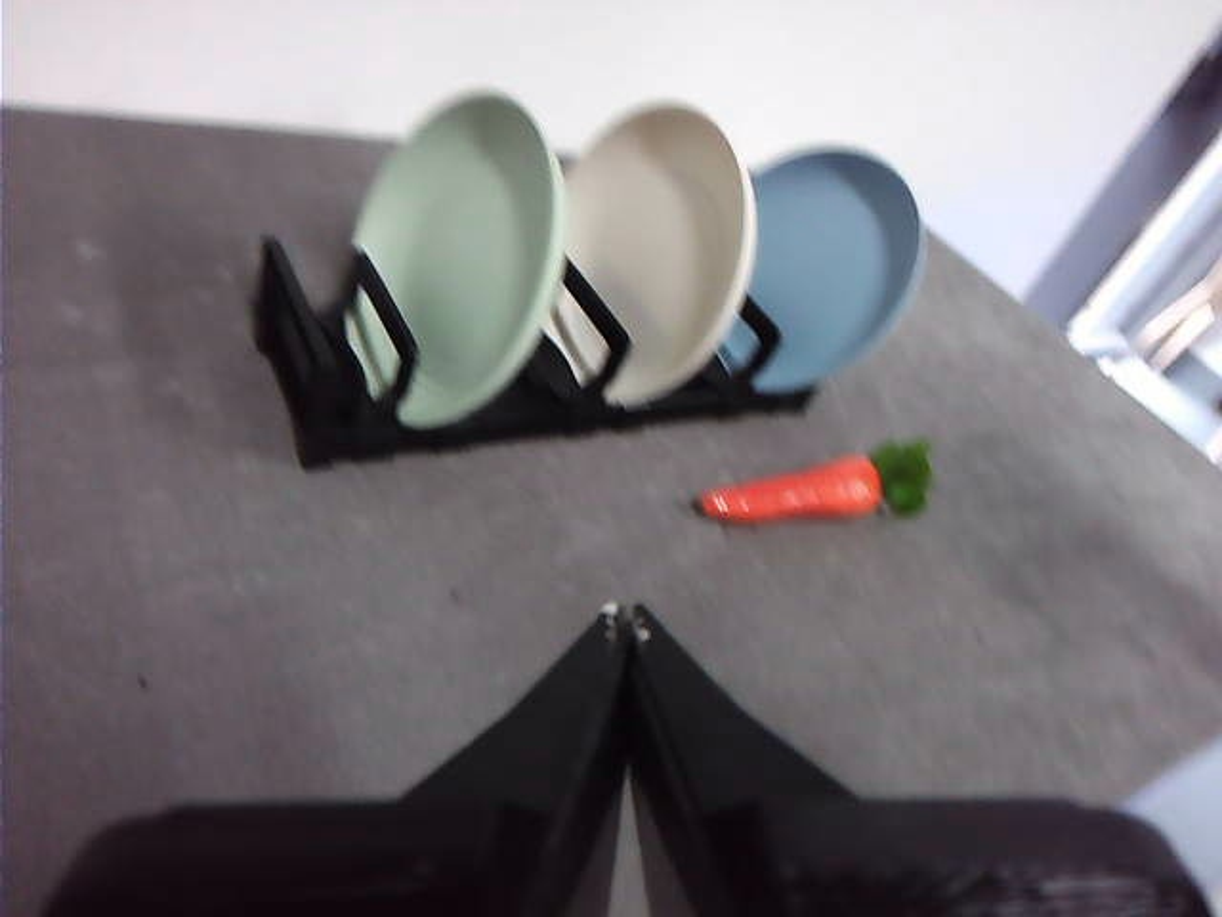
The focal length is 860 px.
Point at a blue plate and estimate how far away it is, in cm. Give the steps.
Position in the image: (842, 239)
Opposite edges: (837, 151), (837, 369)
Apparent span = 369 - 151 = 218 px
Real span ≈ 17.4 cm
Depth = focal length * real span / apparent span = 860 * 17.4 / 218 = 68.6 cm
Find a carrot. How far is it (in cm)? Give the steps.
Position in the image: (854, 486)
Opposite edges: (717, 487), (931, 476)
Apparent span = sqrt((931 - 717)^2 + (487 - 476)^2) = 214 px
Real span ≈ 15.3 cm
Depth = focal length * real span / apparent span = 860 * 15.3 / 214 = 61.5 cm
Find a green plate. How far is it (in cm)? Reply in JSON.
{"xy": [461, 228], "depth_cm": 53.9}
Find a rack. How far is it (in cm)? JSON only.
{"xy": [340, 421], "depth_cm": 49.7}
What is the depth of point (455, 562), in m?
0.478
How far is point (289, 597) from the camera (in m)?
0.429
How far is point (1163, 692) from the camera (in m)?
0.601
